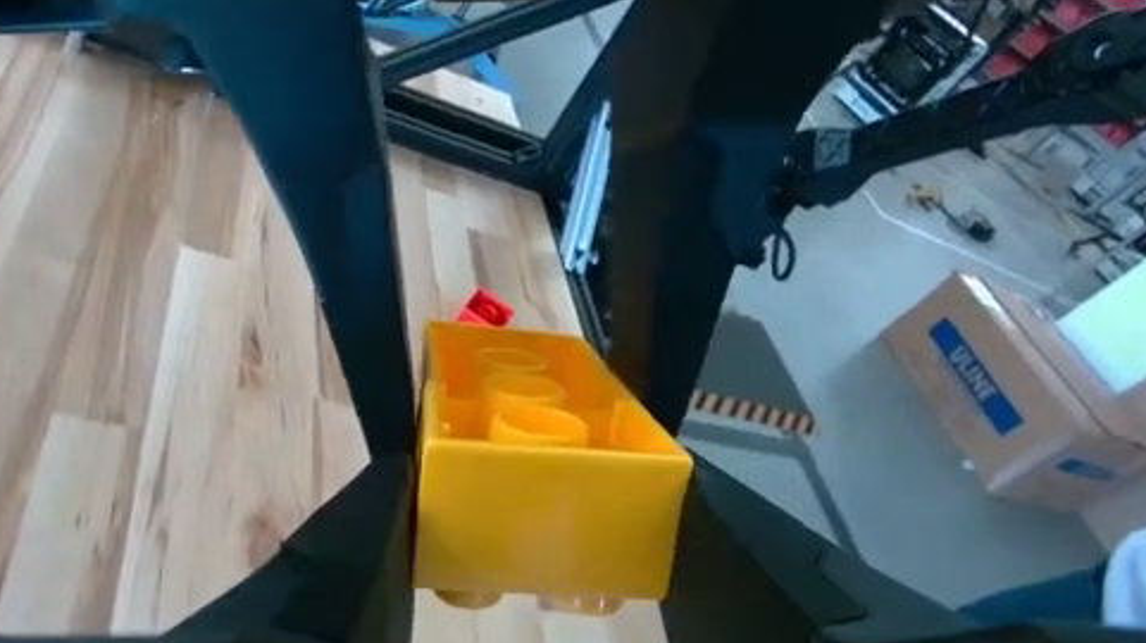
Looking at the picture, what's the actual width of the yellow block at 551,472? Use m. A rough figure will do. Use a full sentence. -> The true width of the yellow block at 551,472 is 0.03 meters.
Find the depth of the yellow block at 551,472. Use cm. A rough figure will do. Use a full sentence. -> From where the picture was taken, the yellow block at 551,472 is about 9 centimeters away.
